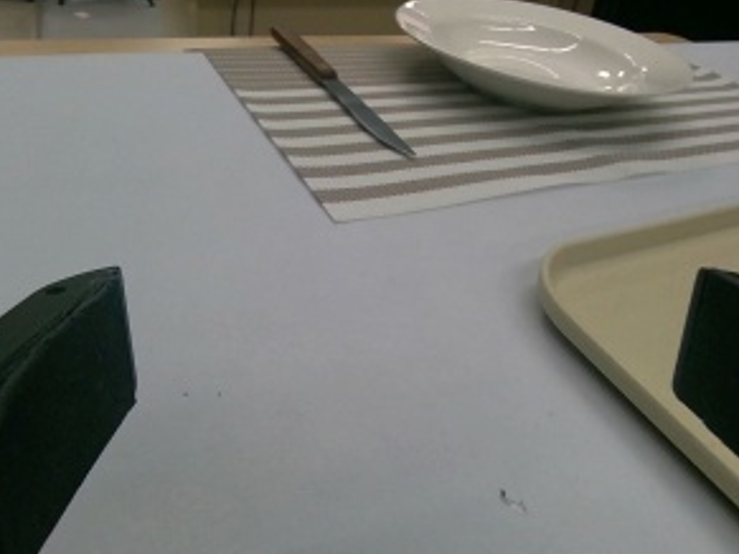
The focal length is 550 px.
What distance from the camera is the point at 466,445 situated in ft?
0.534

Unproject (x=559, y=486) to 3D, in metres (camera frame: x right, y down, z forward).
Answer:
(0.053, 0.059, 0.157)

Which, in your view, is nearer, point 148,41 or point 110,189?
point 110,189

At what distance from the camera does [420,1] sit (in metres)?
0.443

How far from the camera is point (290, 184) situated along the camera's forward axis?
0.864 feet

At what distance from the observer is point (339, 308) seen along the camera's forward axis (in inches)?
7.89

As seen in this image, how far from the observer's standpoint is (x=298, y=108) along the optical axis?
0.332 meters

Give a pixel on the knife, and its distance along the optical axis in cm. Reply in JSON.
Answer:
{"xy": [346, 95], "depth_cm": 35.2}

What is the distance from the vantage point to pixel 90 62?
346mm

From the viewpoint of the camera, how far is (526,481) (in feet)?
0.514

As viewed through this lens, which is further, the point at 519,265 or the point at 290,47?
the point at 290,47

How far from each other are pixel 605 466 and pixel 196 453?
4.63 inches

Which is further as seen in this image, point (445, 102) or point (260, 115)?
point (445, 102)

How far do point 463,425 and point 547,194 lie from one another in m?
0.167

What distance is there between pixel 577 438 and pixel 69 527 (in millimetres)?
142

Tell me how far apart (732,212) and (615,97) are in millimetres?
107

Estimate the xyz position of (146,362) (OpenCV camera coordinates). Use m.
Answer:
(-0.070, 0.027, 0.170)

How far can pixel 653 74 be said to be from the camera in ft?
1.308
